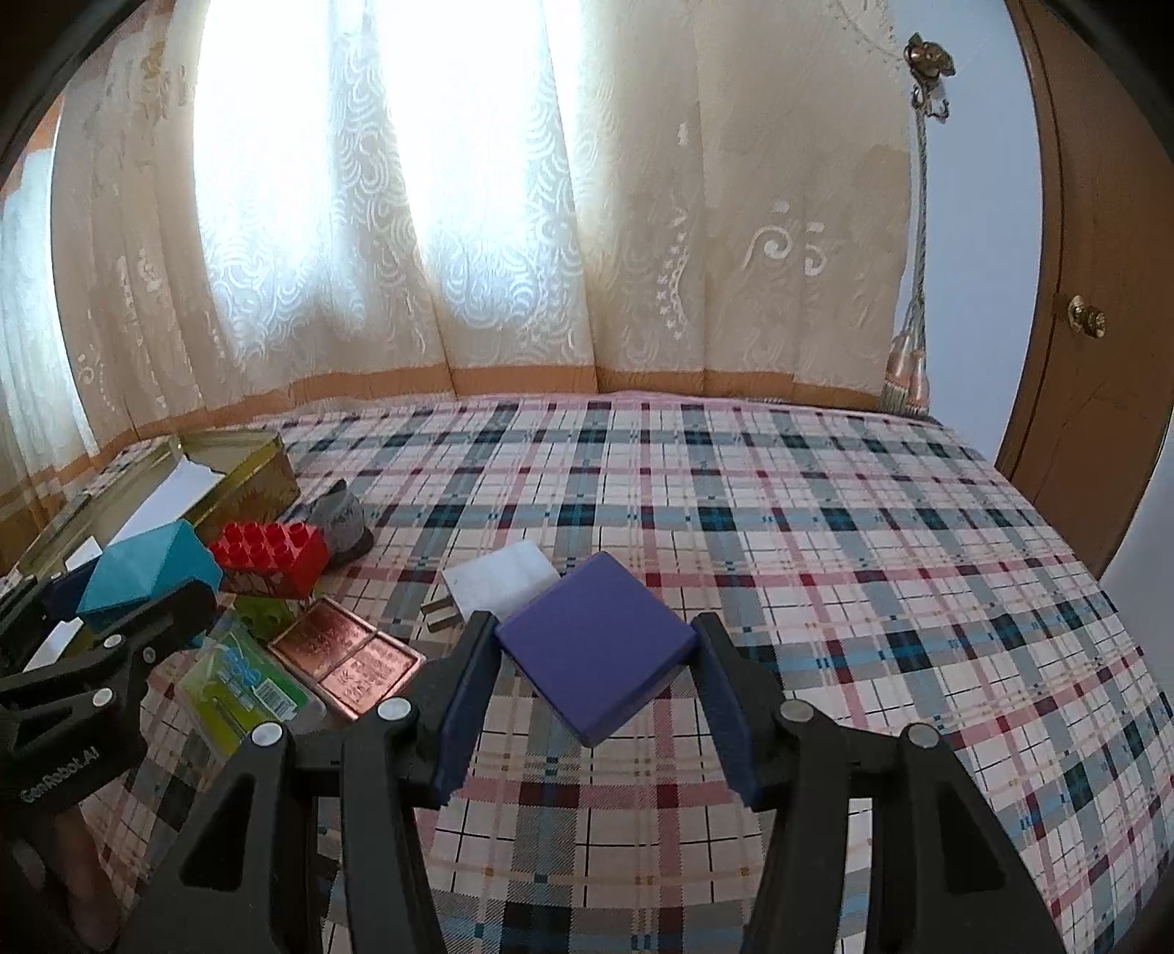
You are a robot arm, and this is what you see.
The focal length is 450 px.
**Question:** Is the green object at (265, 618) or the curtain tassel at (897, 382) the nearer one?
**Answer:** the green object

